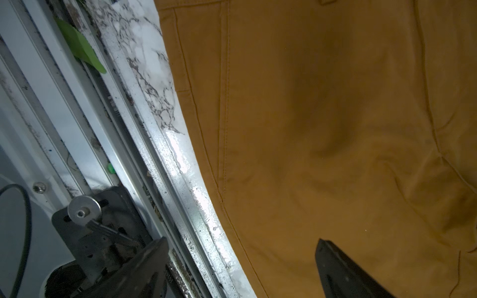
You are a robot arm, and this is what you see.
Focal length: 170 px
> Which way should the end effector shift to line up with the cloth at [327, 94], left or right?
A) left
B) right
B
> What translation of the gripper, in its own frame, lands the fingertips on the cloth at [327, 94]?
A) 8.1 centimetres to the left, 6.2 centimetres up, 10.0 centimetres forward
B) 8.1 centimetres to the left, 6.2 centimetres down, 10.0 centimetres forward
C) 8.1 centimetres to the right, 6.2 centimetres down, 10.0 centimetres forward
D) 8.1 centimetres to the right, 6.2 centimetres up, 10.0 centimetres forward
D
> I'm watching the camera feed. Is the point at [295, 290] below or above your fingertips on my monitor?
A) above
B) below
B
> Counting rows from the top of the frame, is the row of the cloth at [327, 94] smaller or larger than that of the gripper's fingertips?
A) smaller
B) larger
A
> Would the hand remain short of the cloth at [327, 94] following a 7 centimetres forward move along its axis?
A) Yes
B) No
A
